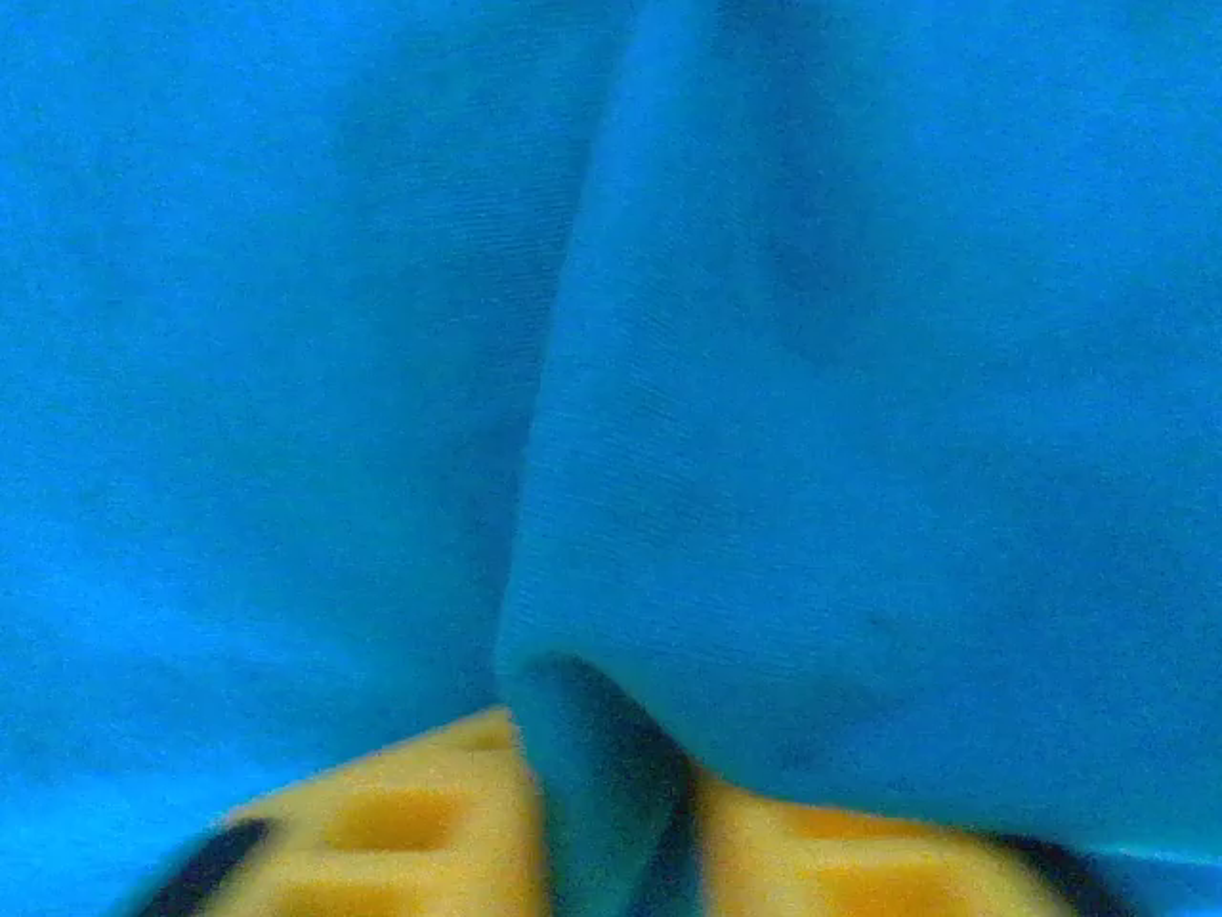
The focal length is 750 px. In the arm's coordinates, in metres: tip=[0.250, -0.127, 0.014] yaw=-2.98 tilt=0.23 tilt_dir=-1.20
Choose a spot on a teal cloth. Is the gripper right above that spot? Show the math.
Teal cloth: at (611, 767)
Going straight down, the gripper lands at: (624, 737)
Gap right in the picture ≈ 0.000 m
Gap up in the picture ≈ 0.011 m, after correcting for the viewing angle (in raw pixels, the point is below the landing spot)
Picture right, in the arm's axes = (cos(yaw), sin(yaw)) = (cos(-2.98), sin(-2.98)) = (-0.987, -0.161)
Picture up, in the arm's axes = (-sin(yaw), cos(yaw)) = (0.161, -0.987)
Move = gap right * picture right + gap up * picture up = 0.000 * (-0.987, -0.161) + 0.011 * (0.161, -0.987) = (0.002, -0.011) m
New position = tip + move = (0.250, -0.127) + (0.002, -0.011) = (0.252, -0.138) m
Distance to move = sqrt(0.002^2 + (-0.011)^2) = 0.011 m
Lined up (within 0.02 m)? 0.011 < 0.02, so yes
